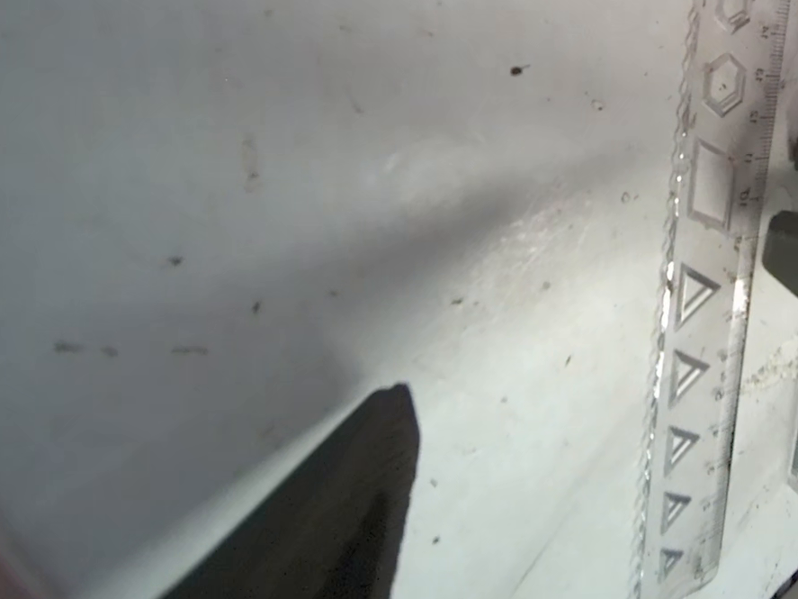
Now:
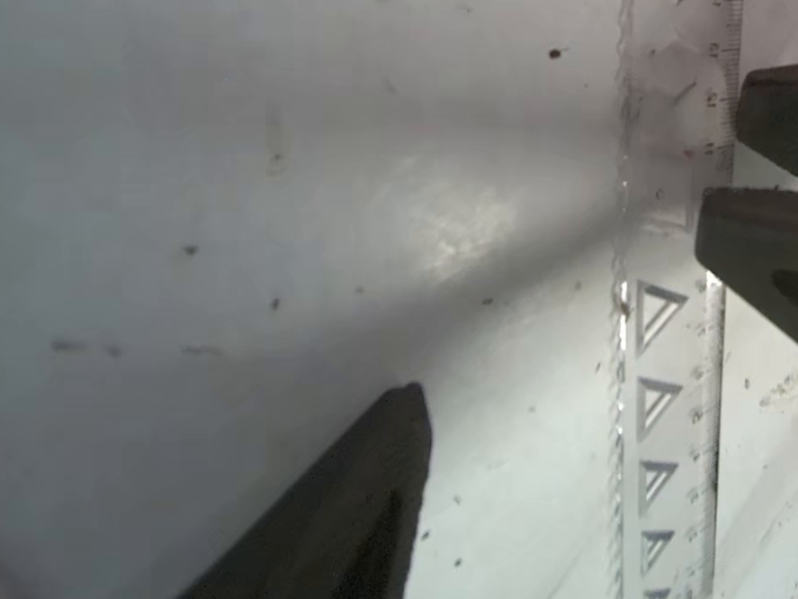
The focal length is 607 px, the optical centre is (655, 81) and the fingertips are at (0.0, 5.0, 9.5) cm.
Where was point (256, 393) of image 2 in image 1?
[240, 387]
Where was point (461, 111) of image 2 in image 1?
[428, 128]
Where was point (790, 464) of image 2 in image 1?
[767, 449]
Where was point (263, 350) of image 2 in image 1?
[246, 349]
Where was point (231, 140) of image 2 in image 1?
[212, 162]
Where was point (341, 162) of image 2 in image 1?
[313, 179]
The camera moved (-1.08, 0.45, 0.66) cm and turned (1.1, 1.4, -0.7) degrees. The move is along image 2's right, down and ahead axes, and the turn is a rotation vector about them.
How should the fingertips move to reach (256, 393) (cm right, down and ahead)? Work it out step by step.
Match in image 1: (240, 387)
Lens distortion: small
With the camera's turn undone = (240, 387) rotated by (-1.1, -1.4, 0.7) degrees = (210, 402)
Parallax in x = 210 - 256 = -46 px
Pixels from centre = 210 - 655 = -445 px
Depth = (focal length * move right - pixels from centre * move ahead) / parallax = (607 * (-1.08) - (-445) * 0.66) / (-46) = (-655.56 - (-293.7)) / (-46) = -361.86 / (-46) = 7.9 cm
Right of the camera ≈ -5.2 cm
Down from the camera ≈ 3.8 cm
Offset = (right, down, depth) - fingertips = (-5.2, 3.8, 7.9) - (0.0, 5.0, 9.5) = (-5.2, -1.2, -1.6) cm
If I closed now, would that point be between the fingertips? no
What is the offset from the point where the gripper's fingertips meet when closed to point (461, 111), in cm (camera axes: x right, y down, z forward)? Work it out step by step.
Match in image 1: (428, 128)
Lens distortion: small
With the camera's turn undone = (428, 128) rotated by (-1.1, -1.4, 0.7) degrees = (410, 137)
Parallax in x = 410 - 461 = -51 px
Pixels from centre = 410 - 655 = -245 px
Depth = (focal length * move right - pixels from centre * move ahead) / parallax = (607 * (-1.08) - (-245) * 0.66) / (-51) = (-655.56 - (-161.7)) / (-51) = -493.86 / (-51) = 9.7 cm
Right of the camera = (x - centre x) * depth / focal length = (461 - 655) * 9.7 / 607 = -3.1 cm
Down from the camera = (y - centre y) * depth / focal length = (111 - 81) * 9.7 / 607 = 0.5 cm
Offset = (right, down, depth) - fingertips = (-3.1, 0.5, 9.7) - (0.0, 5.0, 9.5) = (-3.1, -4.5, 0.2) cm
If I closed now, would that point be between the fingertips? no
